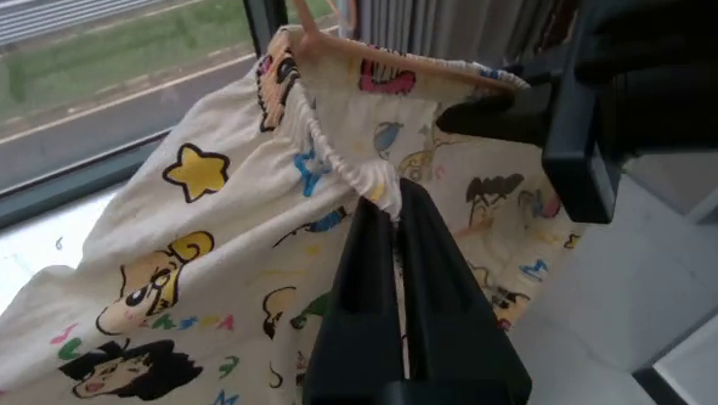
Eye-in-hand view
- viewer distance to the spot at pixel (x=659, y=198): 123.9cm.
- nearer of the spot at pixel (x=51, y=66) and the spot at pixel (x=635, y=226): The spot at pixel (x=51, y=66).
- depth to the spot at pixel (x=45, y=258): 110.2cm.
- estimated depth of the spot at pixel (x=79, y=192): 118.4cm.
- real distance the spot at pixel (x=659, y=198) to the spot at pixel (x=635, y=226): 15.0cm.
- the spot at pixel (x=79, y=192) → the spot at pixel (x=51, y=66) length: 38.6cm.
